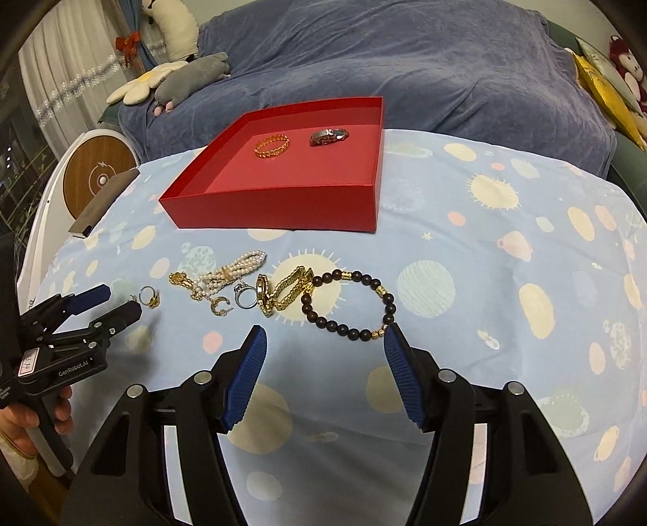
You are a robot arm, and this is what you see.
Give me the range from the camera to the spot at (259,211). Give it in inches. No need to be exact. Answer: It's roughly 9 inches from the lens.
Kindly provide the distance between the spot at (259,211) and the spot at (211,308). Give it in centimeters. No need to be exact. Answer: Looks like 10 centimeters.
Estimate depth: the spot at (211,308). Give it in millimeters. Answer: It's 191 millimeters away.
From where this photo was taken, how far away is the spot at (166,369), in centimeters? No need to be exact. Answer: Looks like 16 centimeters.
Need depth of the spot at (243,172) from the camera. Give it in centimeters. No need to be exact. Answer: 32 centimeters, roughly.
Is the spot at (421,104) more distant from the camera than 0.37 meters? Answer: yes
